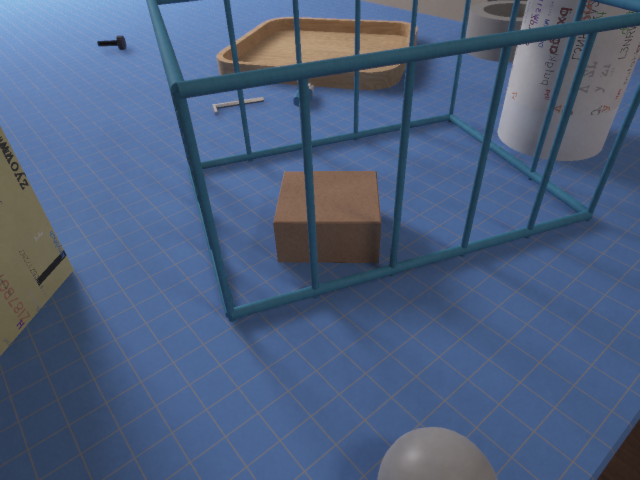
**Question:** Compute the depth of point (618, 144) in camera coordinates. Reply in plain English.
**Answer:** 279 millimetres, roughly.

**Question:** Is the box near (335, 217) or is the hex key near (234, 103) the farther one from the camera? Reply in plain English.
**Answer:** The hex key, I'd say.

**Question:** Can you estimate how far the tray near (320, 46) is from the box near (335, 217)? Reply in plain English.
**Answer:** Close to 446 millimetres.

